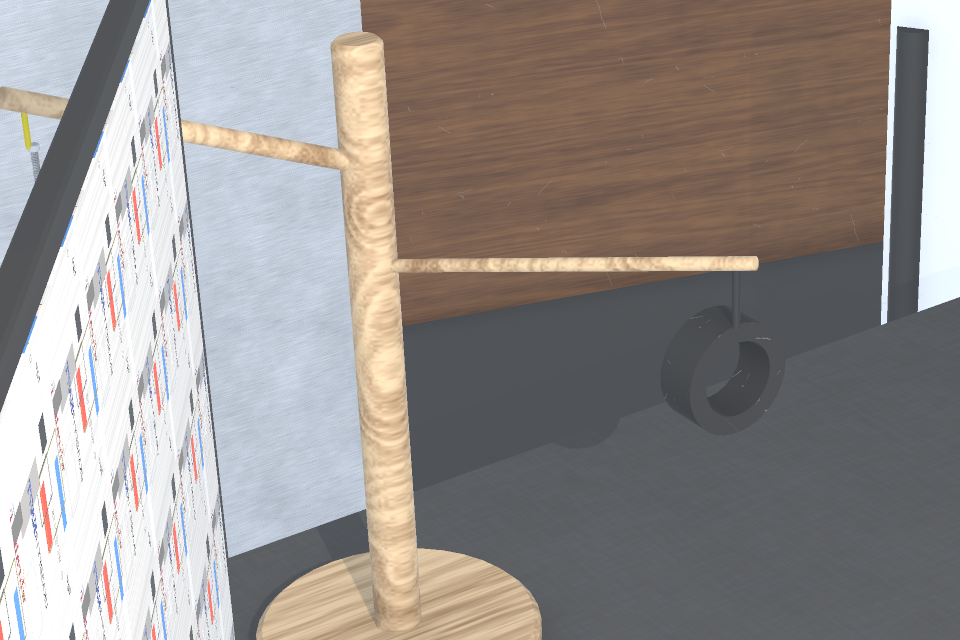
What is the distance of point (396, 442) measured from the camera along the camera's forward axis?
1016mm

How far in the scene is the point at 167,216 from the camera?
710mm

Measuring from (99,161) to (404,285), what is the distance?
9.064 ft

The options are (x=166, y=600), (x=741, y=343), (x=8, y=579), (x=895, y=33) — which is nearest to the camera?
(x=8, y=579)

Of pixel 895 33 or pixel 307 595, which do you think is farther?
pixel 895 33

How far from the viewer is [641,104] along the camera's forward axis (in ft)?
10.98

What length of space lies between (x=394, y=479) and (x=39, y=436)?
52.7 centimetres

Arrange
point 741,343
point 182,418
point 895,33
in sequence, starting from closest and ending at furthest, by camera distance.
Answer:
1. point 182,418
2. point 741,343
3. point 895,33

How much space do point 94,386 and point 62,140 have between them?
61 mm

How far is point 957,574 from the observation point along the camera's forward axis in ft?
3.63

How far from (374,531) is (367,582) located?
6.7 centimetres

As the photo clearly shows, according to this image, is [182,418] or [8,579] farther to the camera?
[182,418]

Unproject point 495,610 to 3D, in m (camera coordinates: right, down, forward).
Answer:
(0.007, 0.132, 1.071)

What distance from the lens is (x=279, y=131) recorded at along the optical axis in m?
2.36

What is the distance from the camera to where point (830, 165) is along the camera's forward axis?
3.48 m

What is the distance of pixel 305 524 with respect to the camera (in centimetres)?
255.2

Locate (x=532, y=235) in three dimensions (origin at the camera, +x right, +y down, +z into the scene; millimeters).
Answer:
(76, -122, 3384)

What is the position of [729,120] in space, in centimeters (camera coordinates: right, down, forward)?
(36.1, -28.9, 340.1)

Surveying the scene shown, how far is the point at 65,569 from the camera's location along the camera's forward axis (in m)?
0.52

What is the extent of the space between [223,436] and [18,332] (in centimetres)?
197.6

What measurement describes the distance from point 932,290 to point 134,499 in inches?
60.86

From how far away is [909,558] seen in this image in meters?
1.12

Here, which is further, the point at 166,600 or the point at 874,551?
the point at 874,551
